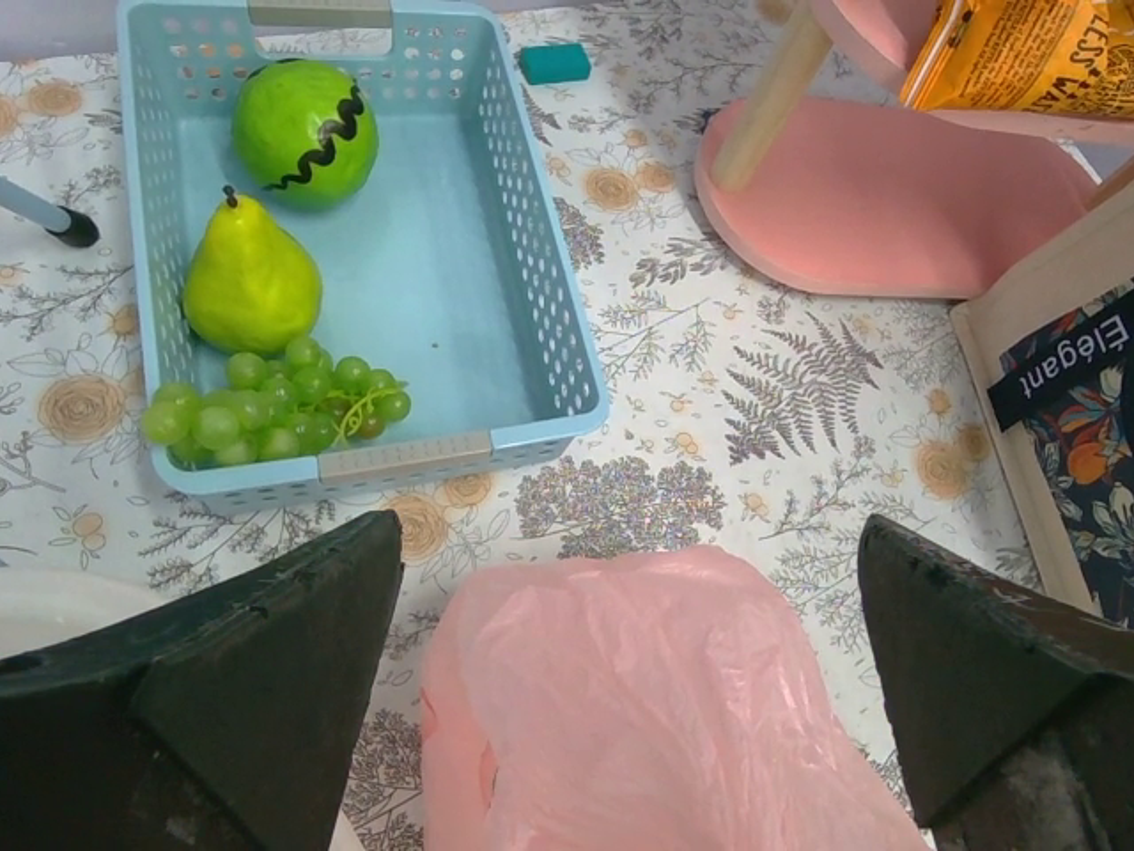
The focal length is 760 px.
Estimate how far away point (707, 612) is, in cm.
29.5
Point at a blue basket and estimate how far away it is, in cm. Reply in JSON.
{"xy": [440, 252], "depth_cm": 49.4}
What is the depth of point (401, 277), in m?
0.479
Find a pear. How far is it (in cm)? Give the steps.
Position in the image: (252, 296)
Opposite edges: (226, 351), (281, 228)
Apparent span = √((281 - 226)² + (351 - 228)²) = 135 px
True span ≈ 7.2 cm
Distance = focal length × true span / apparent span = 760 × 7.2 / 135 = 40.5 cm
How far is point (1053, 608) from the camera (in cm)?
9.7
